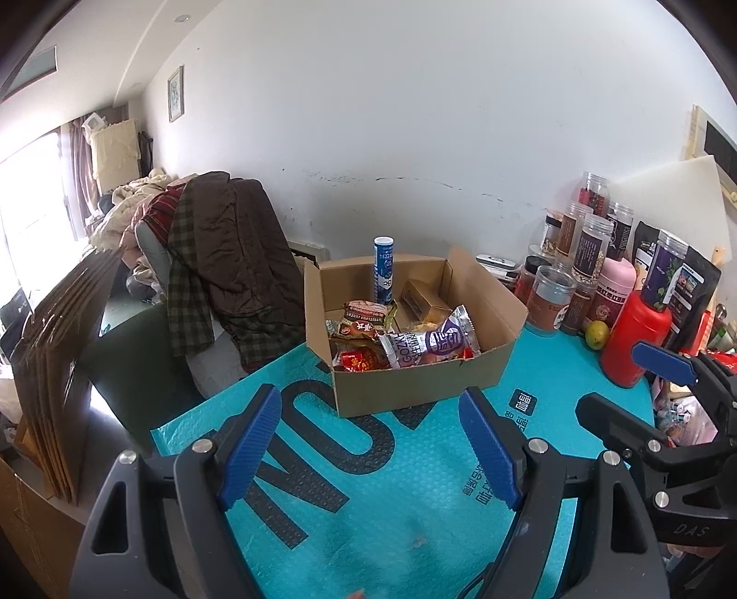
### Find the distance between the upright blue tube at x=383, y=270 and the open cardboard box at x=415, y=383.
My estimate is 185 mm.

### depth from camera for the upright blue tube at x=383, y=270
423 mm, roughly.

### Quick one: how much further out is the open cardboard box at x=415, y=383 than the teal mat at x=369, y=484?
That's about 49 mm.

### I need to know: is the small lemon at x=598, y=334 over 200 mm from the camera? Reply YES or NO.
YES.

### Estimate how far from the lens the spot at x=459, y=463 is.
The camera is 276 mm from the spot at x=459, y=463.

### From where this photo was taken, how far away is the spot at x=384, y=443?
303 mm, roughly.

### hey which is further back, the spot at x=329, y=273 or the spot at x=536, y=227
Looks like the spot at x=536, y=227.

### How far into the scene is the spot at x=370, y=484, counting from the camera?
260 mm, roughly.

